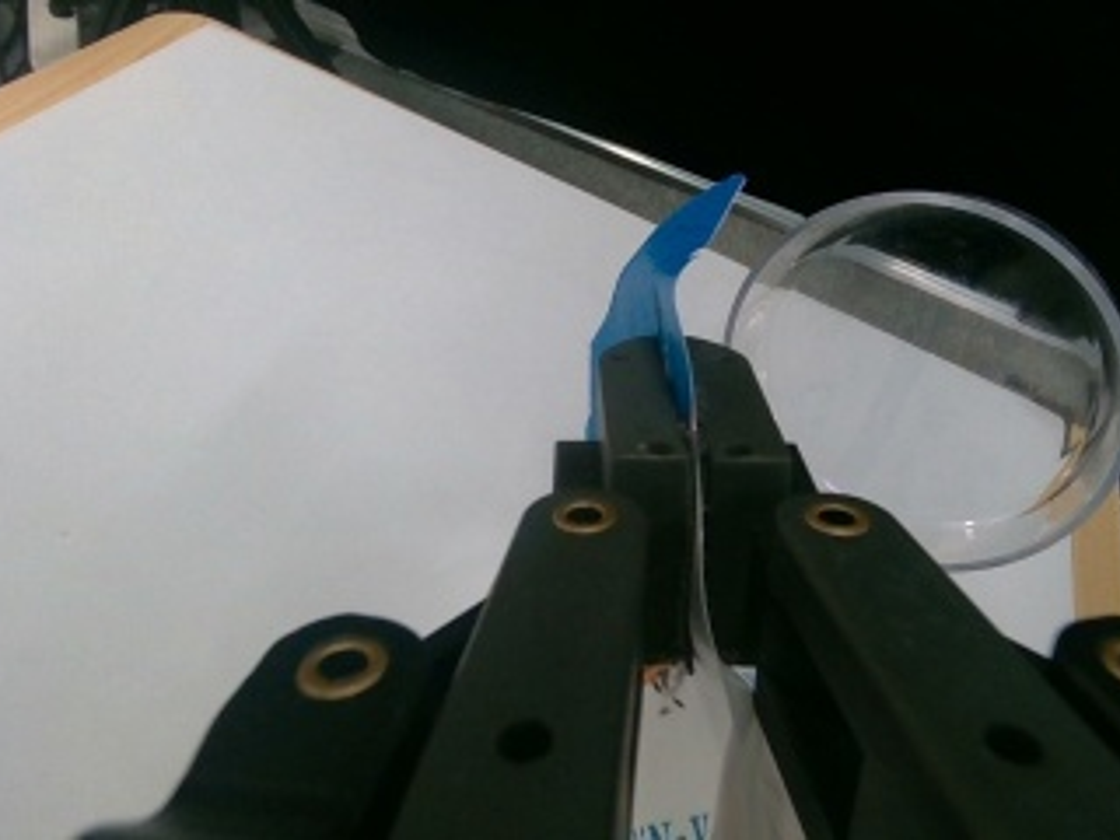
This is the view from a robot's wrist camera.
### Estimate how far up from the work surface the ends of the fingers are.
About 16.2 cm

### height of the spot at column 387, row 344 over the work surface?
About 0.0 cm

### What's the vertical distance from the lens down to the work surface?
About 24.6 cm

